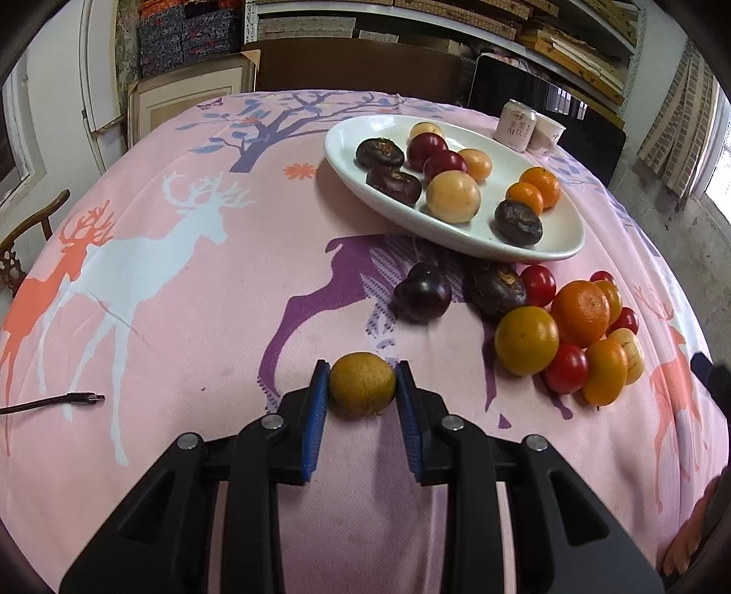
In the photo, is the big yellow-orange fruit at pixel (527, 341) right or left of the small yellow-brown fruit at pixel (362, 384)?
right
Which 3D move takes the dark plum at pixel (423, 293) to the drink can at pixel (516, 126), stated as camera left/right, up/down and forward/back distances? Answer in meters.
0.237 metres to the right, 0.297 metres up, 0.220 metres forward
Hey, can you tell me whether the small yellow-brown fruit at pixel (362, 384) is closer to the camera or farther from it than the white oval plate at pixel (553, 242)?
closer
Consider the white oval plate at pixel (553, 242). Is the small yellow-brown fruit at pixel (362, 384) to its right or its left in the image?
left
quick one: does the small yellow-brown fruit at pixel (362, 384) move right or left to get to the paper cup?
right
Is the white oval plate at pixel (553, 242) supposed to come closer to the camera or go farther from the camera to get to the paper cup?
farther
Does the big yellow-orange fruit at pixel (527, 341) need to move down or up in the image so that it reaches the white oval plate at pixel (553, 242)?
up
